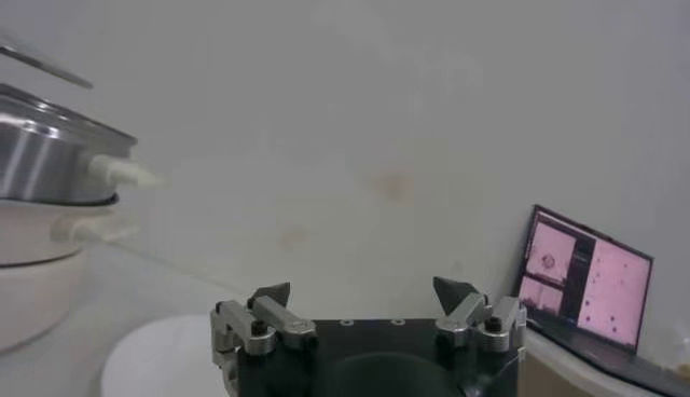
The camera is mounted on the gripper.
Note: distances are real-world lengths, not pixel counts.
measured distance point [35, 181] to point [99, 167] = 2 inches
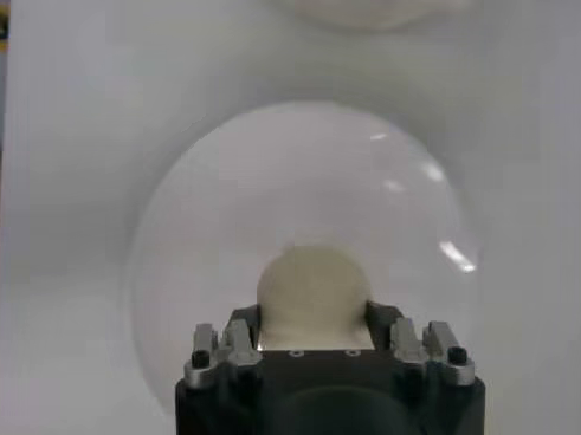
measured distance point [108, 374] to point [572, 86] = 20 inches
